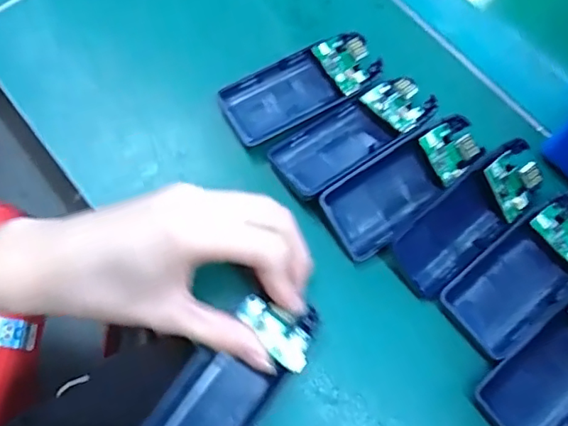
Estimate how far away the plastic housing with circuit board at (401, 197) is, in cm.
30.8
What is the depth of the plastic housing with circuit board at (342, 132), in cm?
32.0
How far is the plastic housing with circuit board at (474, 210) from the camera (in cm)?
30.4
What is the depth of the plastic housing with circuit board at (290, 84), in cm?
33.3
